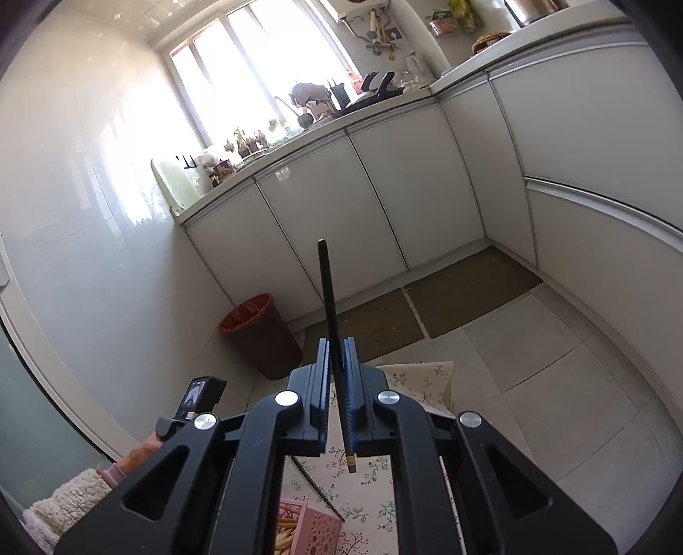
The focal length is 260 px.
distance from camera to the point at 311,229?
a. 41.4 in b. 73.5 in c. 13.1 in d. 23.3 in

a.

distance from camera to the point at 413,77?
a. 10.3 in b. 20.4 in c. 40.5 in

c.

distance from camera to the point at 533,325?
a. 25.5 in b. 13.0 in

a.

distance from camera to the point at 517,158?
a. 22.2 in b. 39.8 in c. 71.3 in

a.

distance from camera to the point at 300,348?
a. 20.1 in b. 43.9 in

b.

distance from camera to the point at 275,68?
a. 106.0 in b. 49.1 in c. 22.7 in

b.

